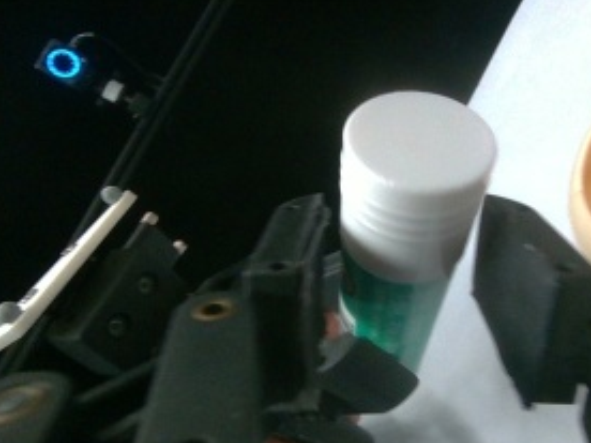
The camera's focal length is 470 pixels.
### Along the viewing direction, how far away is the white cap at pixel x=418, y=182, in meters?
0.070

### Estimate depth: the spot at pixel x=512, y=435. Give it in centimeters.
23.9

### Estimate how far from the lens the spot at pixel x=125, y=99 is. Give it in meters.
0.979

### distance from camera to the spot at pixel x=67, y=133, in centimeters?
100.0

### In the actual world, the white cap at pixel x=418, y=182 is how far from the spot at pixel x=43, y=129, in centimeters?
107.3

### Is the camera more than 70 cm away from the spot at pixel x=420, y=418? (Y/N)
N

